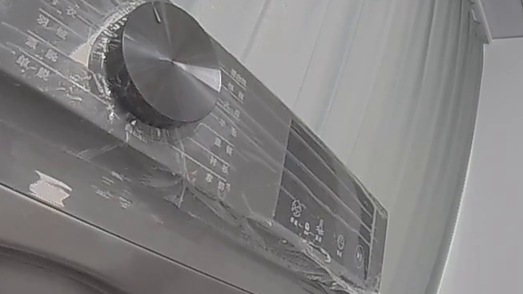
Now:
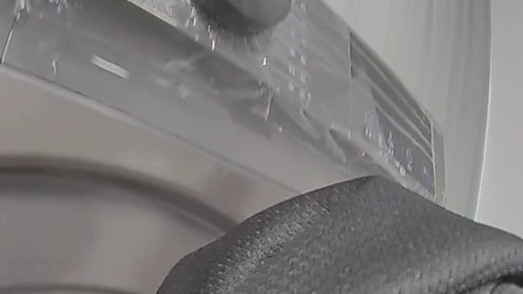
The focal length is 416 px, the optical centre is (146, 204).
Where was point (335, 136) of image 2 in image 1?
[253, 224]
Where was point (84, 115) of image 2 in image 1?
out of view
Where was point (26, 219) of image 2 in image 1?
out of view
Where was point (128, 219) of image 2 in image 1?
[30, 288]
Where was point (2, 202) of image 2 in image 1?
out of view
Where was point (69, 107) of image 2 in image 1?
out of view
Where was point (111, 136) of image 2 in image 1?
[16, 216]
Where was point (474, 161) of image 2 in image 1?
[446, 227]
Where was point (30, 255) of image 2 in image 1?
out of view
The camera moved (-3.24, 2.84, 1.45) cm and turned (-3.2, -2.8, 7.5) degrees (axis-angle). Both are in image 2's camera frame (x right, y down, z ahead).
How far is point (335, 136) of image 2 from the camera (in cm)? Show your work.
Same point in image 1: (253, 224)
Lens distortion: too large to triangulate
Depth by eye: about 22.3 cm
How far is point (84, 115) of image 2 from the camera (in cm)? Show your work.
Same point in image 1: out of view, so can't triangulate
Depth by eye: about 15.2 cm
